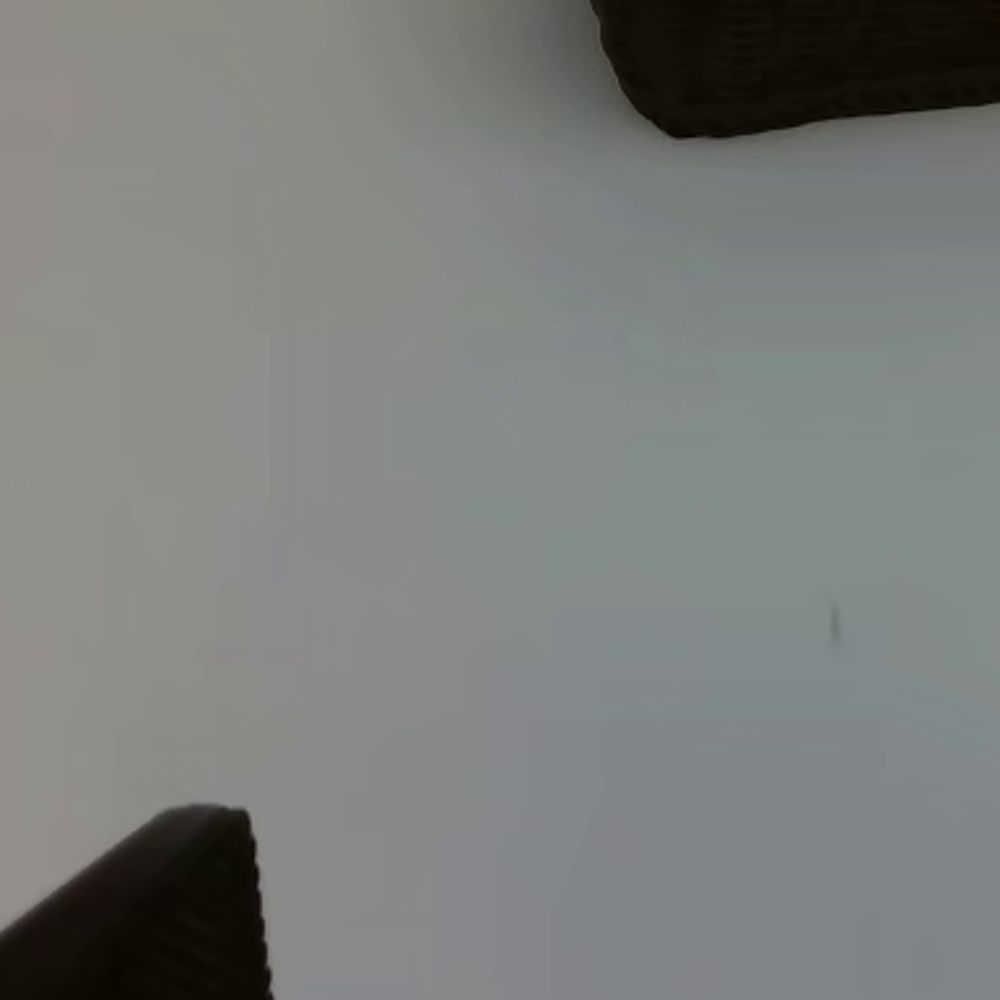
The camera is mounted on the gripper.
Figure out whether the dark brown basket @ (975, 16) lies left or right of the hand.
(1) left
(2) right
(2)
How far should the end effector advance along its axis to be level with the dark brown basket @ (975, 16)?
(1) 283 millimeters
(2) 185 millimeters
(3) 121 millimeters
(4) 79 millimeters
(1)
